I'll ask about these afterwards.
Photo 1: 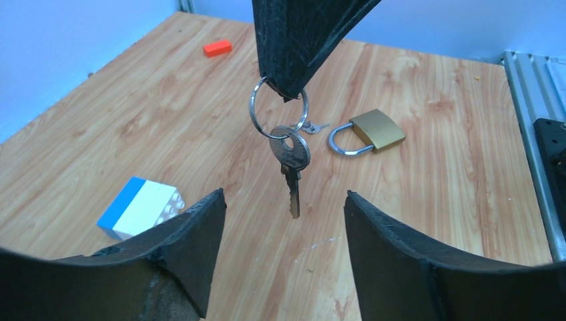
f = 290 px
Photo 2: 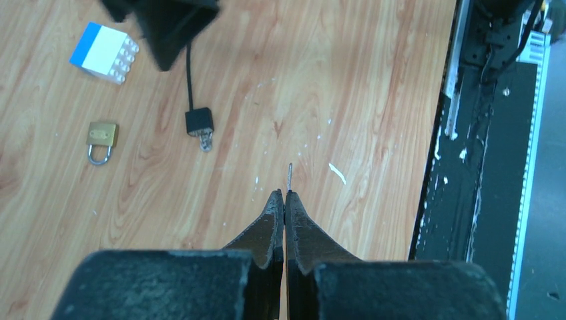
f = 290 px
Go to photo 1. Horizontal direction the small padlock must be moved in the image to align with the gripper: left.
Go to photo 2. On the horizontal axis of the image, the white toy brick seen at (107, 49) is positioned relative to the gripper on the left.
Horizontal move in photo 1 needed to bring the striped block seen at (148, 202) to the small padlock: right.
